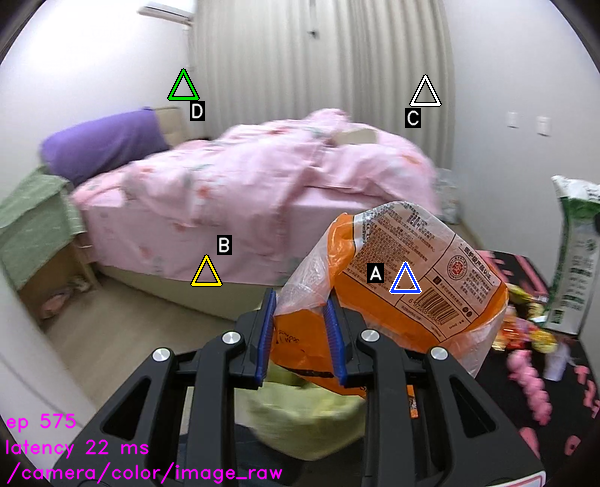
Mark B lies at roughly 76 cm from the camera.
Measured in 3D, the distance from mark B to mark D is 243 cm.
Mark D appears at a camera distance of 196 cm.
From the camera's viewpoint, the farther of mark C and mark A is mark C.
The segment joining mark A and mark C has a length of 235 cm.
